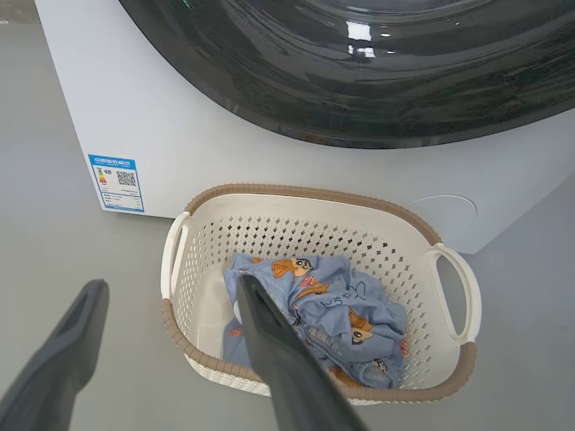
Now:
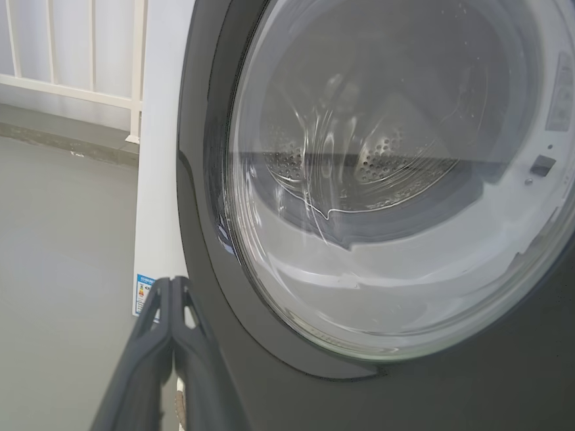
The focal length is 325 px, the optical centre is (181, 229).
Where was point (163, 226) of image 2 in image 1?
[98, 73]
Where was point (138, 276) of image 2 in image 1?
[91, 158]
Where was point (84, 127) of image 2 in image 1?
out of view
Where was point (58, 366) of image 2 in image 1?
[27, 285]
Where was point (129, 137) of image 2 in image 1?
out of view
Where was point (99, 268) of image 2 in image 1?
[54, 159]
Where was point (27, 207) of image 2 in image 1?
out of view
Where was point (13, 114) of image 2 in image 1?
out of view
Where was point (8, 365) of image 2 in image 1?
out of view
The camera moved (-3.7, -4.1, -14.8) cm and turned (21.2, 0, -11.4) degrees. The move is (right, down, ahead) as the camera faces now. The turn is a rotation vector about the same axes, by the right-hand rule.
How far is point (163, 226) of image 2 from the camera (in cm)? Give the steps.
In image 1: (98, 73)
Lens distortion: small
Without the rotation = (98, 73) rotated by (-21.2, 0, 11.4) degrees = (124, 192)
Disparity in x = 124 - 163 = -39 px
Pixels from centre = 124 - 181 = -57 px
Depth = (focal length * move right - pixels from centre * move ahead) / disparity = (325 * (-3.7) - (-57) * (-14.8)) / (-39) = (-1202.5 - 843.6) / (-39) = -2046.1 / (-39) = 52.5 cm
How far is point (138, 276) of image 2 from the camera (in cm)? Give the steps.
In image 1: (91, 158)
Lens distortion: small
Without the rotation = (91, 158) rotated by (-21.2, 0, 11.4) degrees = (96, 263)
Disparity in x = 96 - 138 = -42 px
Pixels from centre = 96 - 181 = -85 px
Depth = (focal length * move right - pixels from centre * move ahead) / disparity = (325 * (-3.7) - (-85) * (-14.8)) / (-42) = (-1202.5 - 1258) / (-42) = -2460.5 / (-42) = 58.6 cm
